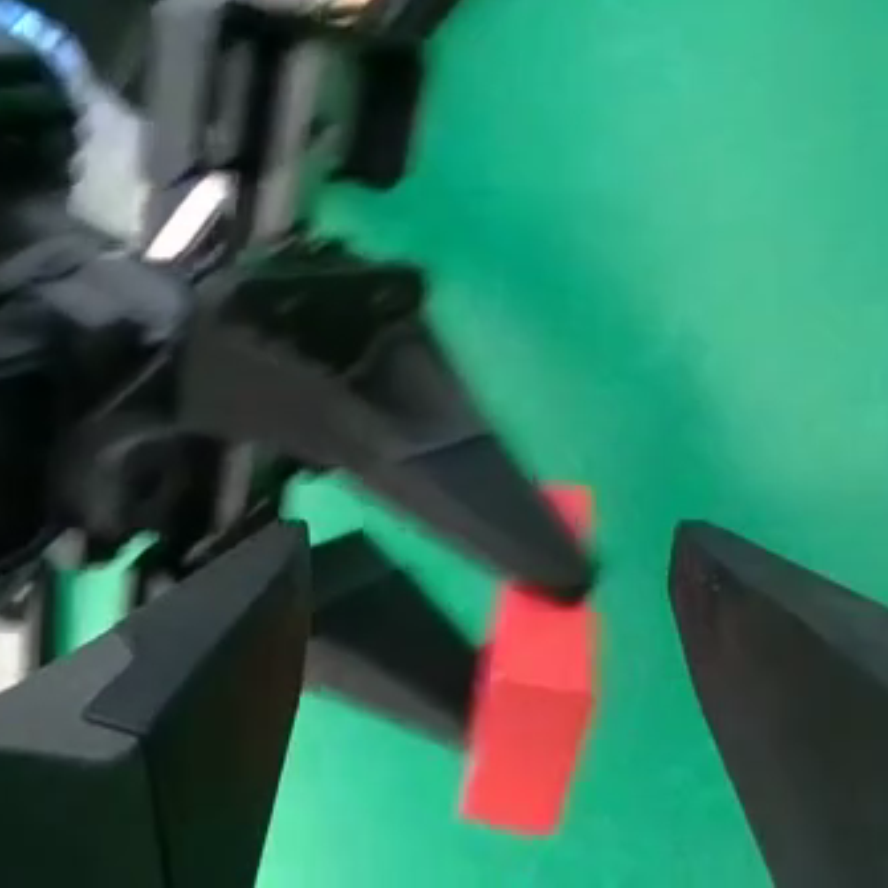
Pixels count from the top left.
How far to the left or right of where the gripper is pointing is the held block?
right: 0.9 centimeters
Advance the TCP 3.5 centimeters along its approach direction: would it remain short of the held block? (Y/N)
N
